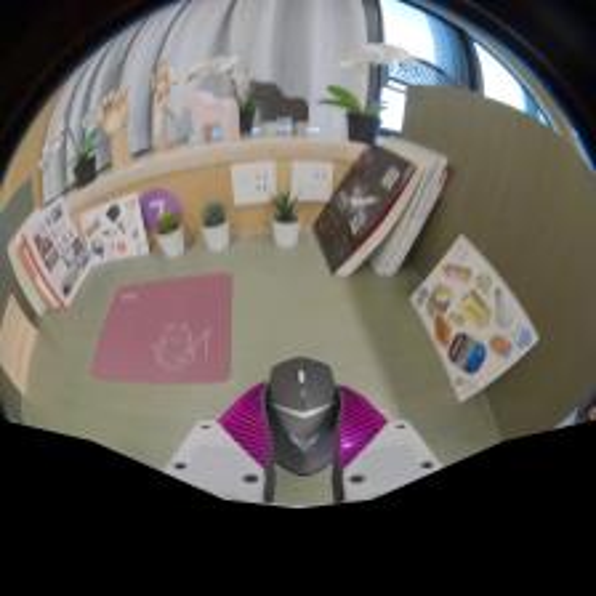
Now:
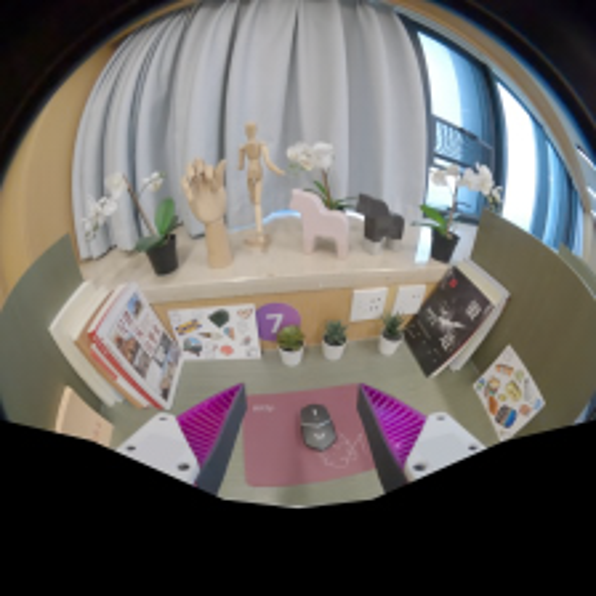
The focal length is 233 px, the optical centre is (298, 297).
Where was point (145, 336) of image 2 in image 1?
[59, 238]
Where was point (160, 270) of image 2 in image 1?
[81, 183]
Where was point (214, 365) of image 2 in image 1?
[114, 266]
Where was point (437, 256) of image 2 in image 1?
[355, 138]
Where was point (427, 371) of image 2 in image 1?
[333, 267]
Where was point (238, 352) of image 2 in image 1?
[130, 248]
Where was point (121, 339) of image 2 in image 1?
[38, 237]
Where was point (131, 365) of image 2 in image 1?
[42, 261]
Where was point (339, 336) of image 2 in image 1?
[216, 219]
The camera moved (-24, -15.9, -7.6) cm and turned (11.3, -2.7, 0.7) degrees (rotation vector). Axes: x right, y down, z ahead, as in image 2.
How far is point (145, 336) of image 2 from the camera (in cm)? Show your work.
Same point in image 1: (59, 238)
Lens distortion: too large to triangulate
Depth ≈ 42.0 cm
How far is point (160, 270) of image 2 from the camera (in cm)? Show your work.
Same point in image 1: (81, 183)
Lens distortion: too large to triangulate
Depth ≈ 48.1 cm
